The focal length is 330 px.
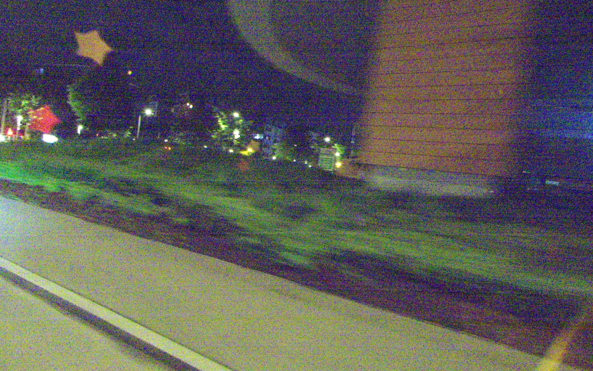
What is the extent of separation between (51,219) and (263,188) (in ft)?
15.4

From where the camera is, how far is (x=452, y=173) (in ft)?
24.3

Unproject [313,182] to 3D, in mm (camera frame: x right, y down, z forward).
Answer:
(412, -54, 8200)

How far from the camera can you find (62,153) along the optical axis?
13890 millimetres

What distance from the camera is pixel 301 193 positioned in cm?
764

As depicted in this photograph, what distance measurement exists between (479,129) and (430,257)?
12.0ft

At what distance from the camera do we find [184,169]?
1130 cm

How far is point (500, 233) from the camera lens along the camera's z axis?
5.62 meters

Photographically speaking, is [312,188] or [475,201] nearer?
[475,201]

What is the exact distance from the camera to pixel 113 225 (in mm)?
7106

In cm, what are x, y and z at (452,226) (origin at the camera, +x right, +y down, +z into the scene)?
(273, 70, 586)

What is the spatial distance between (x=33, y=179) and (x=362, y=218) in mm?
11022

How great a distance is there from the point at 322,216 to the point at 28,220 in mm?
6070

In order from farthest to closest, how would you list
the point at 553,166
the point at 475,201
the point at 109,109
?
the point at 109,109 > the point at 553,166 > the point at 475,201

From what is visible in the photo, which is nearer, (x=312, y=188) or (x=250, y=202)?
(x=250, y=202)

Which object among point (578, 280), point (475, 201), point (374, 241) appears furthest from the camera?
point (475, 201)

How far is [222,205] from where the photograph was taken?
21.6 ft

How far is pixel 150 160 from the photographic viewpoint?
1213 cm

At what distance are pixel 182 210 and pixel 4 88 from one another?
76.5m

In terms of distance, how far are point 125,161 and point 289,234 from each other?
32.6 feet

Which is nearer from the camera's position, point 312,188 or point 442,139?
point 442,139

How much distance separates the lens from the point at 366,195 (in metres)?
6.85

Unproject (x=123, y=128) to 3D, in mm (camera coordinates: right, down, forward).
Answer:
(-20946, -6598, 40003)
